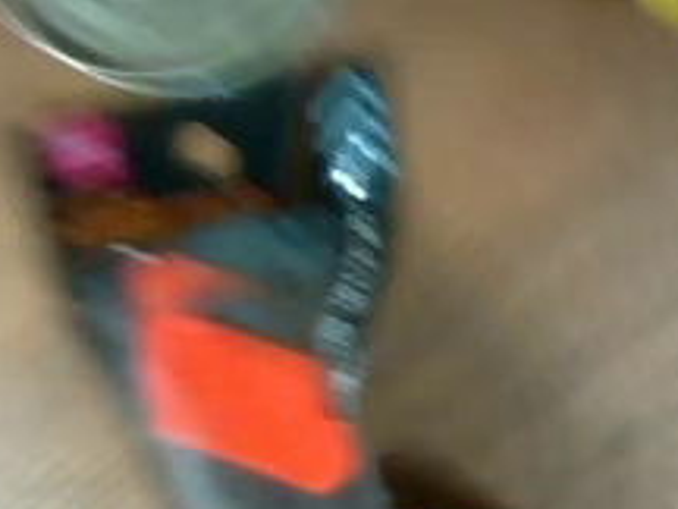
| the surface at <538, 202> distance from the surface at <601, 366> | 4.0 cm |
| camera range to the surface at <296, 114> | 22.9 cm |
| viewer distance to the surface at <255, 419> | 21.4 cm |
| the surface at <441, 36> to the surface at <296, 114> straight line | 3.7 cm |
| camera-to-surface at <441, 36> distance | 23.1 cm |
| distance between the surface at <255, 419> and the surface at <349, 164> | 6.0 cm |
